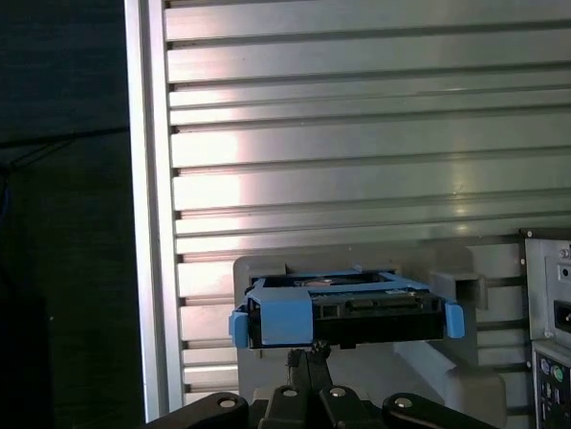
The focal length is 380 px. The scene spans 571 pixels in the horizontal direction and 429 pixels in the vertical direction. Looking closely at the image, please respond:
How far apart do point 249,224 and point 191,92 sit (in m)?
0.134

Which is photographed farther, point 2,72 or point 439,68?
point 2,72

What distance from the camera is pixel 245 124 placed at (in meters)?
0.351

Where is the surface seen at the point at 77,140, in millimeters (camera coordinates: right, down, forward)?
(-644, -230, 1165)

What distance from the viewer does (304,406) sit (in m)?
0.105

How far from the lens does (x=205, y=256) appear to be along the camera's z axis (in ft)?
1.145

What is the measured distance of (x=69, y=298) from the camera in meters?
1.145

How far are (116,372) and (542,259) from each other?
3.864 ft

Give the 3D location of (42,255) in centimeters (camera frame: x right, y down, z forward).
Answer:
(-75.0, 12.5, 115.3)

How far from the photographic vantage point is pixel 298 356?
0.160m

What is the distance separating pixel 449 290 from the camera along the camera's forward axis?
1.006 ft

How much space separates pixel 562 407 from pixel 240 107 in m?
0.371

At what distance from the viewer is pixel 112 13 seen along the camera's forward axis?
1183 mm

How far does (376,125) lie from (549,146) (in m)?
0.165

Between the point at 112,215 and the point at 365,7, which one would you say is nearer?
the point at 365,7

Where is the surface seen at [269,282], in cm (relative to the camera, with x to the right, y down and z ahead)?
(-1.2, 5.0, 27.9)

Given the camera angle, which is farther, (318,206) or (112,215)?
(112,215)

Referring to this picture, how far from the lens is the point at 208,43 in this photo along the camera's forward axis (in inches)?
13.98

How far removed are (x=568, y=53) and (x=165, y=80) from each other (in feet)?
1.245

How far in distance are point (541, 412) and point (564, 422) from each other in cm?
2.9

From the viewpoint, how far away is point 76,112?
1175mm
